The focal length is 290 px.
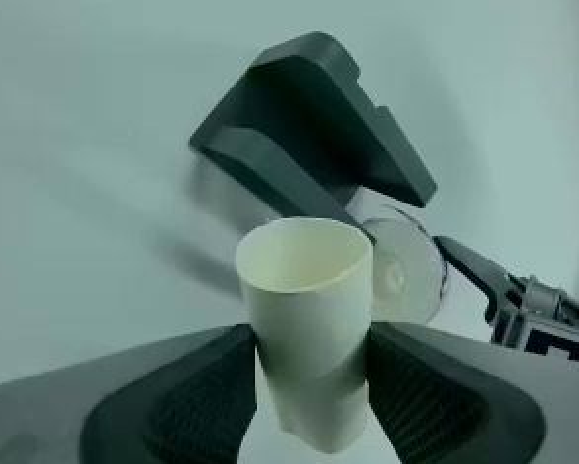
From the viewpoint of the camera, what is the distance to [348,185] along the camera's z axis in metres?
0.302

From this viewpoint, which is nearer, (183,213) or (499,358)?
(499,358)

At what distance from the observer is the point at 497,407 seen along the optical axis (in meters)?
0.055

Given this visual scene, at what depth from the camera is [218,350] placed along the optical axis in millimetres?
94

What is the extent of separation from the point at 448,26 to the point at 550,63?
18.39 inches

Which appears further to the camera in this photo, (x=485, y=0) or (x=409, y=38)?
(x=485, y=0)

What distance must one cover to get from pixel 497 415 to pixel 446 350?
2.9cm

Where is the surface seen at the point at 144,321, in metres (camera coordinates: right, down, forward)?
(-0.128, 0.082, 0.251)

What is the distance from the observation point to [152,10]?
161 mm

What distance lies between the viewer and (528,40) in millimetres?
397

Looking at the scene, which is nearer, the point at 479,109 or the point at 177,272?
the point at 177,272

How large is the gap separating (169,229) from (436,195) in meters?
0.344

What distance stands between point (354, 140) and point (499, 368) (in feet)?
0.608

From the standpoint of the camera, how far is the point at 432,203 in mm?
388

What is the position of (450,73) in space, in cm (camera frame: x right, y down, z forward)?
(21.1, -20.1, 31.8)

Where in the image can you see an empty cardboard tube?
(305,282)

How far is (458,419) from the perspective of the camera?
6.8cm

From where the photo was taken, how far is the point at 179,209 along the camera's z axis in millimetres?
230
